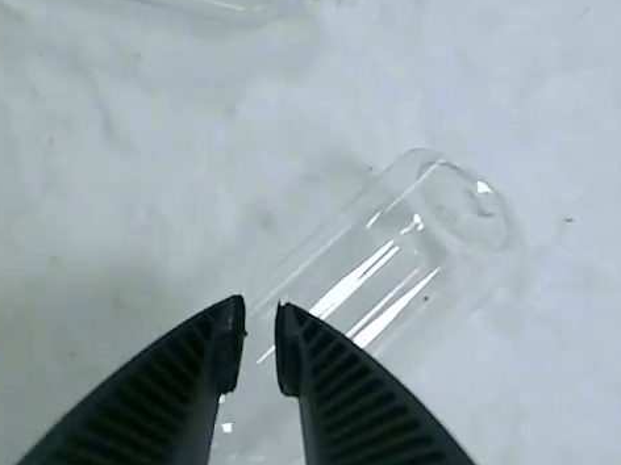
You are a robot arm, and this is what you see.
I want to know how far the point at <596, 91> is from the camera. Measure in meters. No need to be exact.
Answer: 0.20 m or so.
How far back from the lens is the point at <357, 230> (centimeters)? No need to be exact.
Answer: 18 cm, roughly.
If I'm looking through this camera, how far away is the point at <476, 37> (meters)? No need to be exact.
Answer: Roughly 0.20 m from the viewpoint.
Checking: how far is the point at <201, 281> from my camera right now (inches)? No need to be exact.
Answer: About 7 in.
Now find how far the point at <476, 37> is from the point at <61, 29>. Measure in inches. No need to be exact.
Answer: My estimate is 5 in.
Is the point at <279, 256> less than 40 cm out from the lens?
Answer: yes
